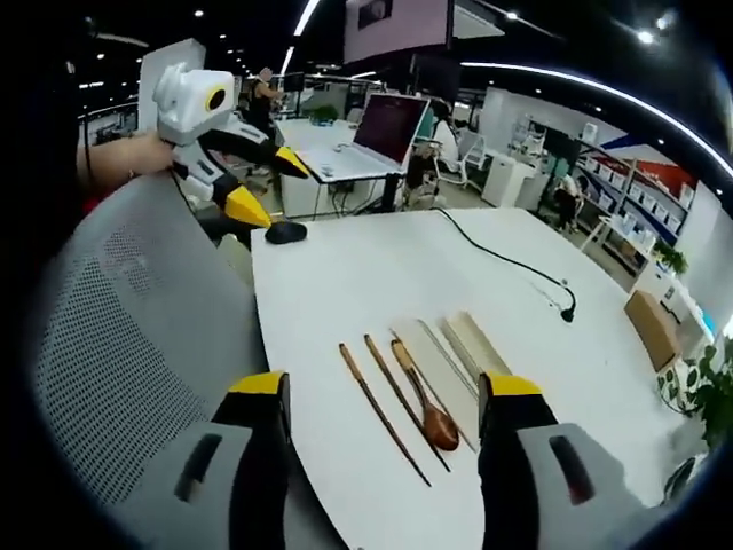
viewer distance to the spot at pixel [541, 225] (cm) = 95.2
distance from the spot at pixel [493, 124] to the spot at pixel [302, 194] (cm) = 547.7
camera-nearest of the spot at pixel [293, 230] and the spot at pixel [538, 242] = spot at pixel [293, 230]
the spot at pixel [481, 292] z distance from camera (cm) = 48.6
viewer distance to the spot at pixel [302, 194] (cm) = 212.7
